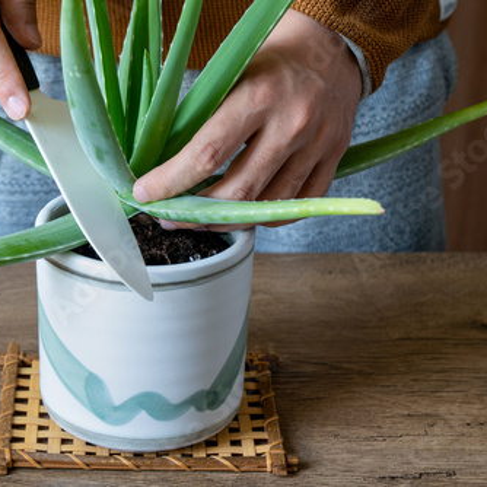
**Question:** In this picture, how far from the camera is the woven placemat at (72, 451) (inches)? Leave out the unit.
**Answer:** 35.8

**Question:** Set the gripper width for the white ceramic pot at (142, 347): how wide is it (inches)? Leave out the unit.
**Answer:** 5.4

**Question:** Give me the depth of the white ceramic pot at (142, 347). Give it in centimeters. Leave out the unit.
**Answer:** 85.8

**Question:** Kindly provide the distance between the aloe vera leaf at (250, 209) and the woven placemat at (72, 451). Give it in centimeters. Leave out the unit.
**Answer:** 22.9

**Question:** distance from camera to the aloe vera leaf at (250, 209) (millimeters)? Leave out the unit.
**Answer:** 790

